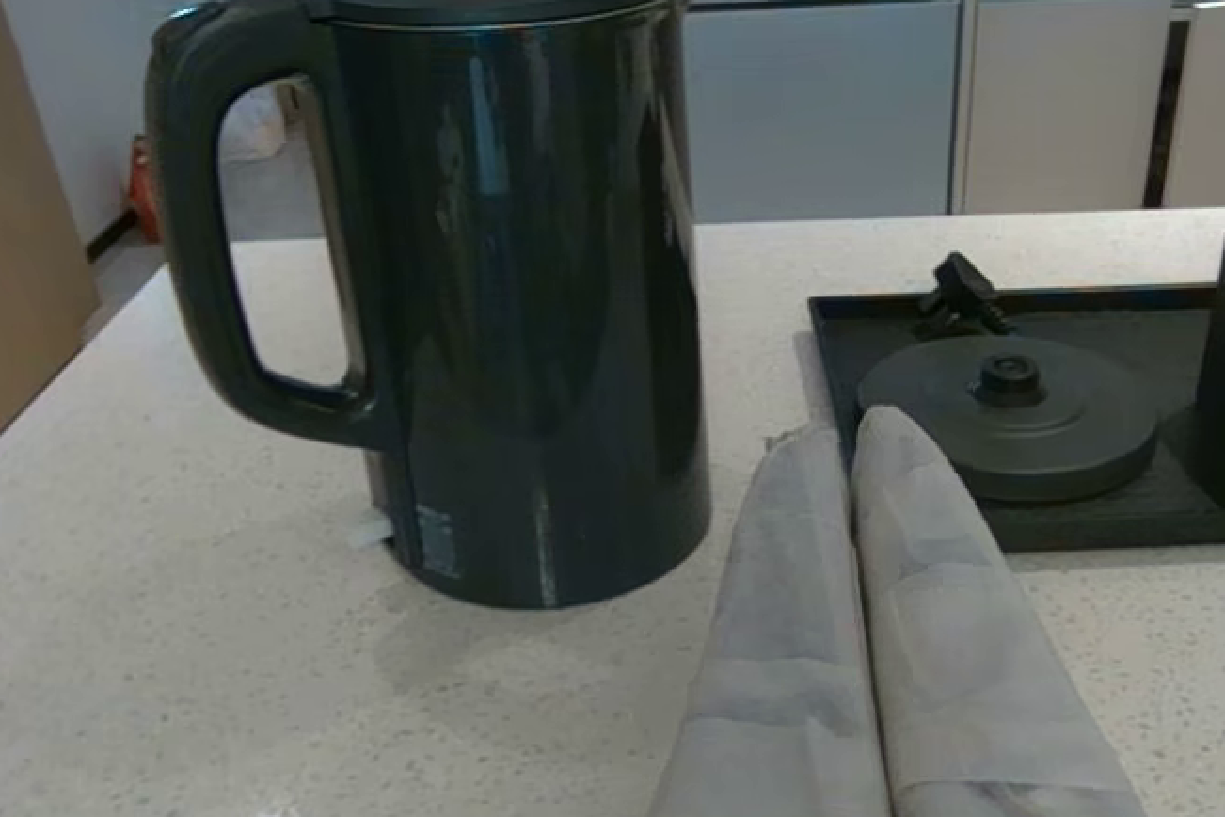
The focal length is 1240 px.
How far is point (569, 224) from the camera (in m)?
0.424
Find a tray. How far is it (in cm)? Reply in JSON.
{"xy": [1195, 501], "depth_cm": 55.3}
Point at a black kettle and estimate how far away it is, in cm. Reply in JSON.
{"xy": [484, 59], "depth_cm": 38.7}
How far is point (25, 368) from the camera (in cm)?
276.2
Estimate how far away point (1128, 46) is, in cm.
207.7
